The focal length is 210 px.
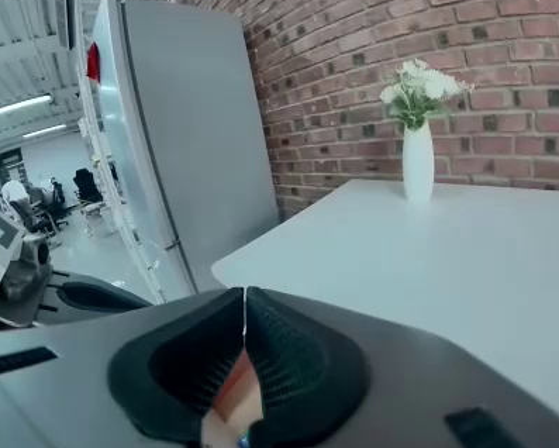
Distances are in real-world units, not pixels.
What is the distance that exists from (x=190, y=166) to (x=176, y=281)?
40.2 cm

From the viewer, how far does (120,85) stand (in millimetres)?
404

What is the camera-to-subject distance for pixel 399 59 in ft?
1.569

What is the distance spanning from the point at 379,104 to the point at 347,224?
41.6 cm

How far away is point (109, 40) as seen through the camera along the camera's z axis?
342 millimetres

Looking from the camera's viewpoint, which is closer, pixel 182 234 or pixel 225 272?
pixel 225 272

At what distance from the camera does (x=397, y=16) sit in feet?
1.334

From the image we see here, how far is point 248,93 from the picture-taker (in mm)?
758

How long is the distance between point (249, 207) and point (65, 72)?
4.554 m

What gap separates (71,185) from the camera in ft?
11.613

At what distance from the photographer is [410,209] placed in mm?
482

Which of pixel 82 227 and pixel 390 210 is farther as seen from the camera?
pixel 82 227

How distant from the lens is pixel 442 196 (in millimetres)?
502

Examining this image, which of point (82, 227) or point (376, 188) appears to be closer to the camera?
point (376, 188)

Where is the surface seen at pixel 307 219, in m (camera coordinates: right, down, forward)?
(0.071, -0.012, 0.538)

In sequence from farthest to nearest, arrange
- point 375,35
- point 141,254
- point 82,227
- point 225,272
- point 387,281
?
point 82,227 → point 141,254 → point 375,35 → point 225,272 → point 387,281

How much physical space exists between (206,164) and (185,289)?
1.487ft

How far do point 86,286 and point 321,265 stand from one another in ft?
1.078

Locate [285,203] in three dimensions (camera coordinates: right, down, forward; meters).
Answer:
(0.029, -0.101, 1.066)

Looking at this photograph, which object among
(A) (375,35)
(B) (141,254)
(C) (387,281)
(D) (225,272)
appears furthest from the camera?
(B) (141,254)

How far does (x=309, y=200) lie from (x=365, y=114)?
17.18 inches

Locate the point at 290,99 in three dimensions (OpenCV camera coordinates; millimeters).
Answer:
(57, -499, 771)

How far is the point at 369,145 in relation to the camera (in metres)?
0.671
